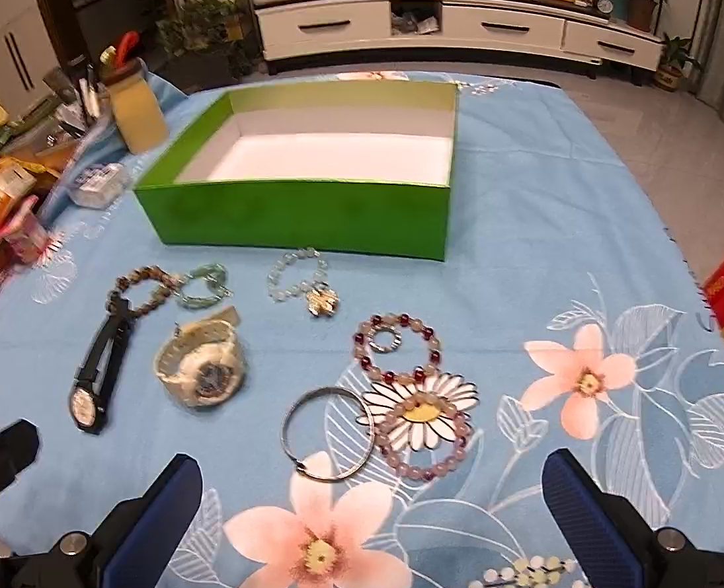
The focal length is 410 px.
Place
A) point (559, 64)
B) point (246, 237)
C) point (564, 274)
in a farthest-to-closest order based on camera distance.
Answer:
1. point (559, 64)
2. point (246, 237)
3. point (564, 274)

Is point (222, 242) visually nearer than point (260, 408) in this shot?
No

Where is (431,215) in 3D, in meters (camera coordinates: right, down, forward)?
(0.049, -0.057, 0.286)

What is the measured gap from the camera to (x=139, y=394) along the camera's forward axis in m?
0.269

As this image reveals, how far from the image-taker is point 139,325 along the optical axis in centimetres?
31.1

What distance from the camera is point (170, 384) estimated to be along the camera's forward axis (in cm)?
23.8

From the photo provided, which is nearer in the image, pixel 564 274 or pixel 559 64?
pixel 564 274

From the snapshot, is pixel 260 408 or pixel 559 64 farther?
pixel 559 64

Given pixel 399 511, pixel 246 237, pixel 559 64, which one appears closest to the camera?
pixel 399 511

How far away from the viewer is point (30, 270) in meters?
0.387

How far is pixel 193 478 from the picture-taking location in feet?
0.325

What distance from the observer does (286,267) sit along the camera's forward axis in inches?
13.12

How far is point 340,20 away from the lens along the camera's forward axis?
5.109ft

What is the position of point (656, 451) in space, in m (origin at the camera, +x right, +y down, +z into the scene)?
(0.198, 0.100, 0.205)

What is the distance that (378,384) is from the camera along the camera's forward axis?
26.0cm

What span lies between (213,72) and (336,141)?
156.5 cm

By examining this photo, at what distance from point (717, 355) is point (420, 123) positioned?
1.257ft

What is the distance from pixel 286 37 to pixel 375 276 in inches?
71.44

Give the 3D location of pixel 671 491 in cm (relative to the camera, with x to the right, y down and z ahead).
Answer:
(20.3, 12.3, 18.5)

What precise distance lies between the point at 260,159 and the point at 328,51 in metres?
1.601

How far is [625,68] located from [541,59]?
22.70 inches

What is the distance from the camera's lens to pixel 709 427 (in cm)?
20.6

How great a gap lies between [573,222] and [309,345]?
0.265 meters
